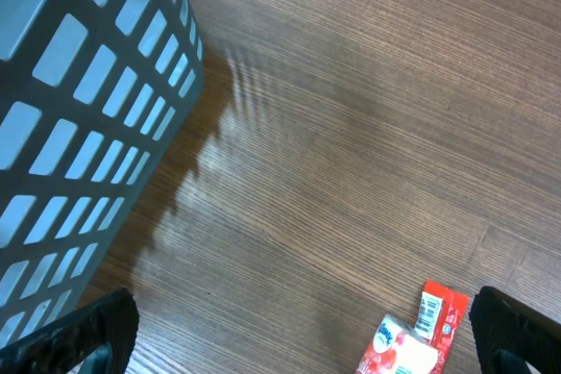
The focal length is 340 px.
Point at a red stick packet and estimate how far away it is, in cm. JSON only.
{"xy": [443, 307], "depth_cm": 27.0}
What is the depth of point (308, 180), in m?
0.288
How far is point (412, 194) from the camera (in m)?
0.285
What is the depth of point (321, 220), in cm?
28.4
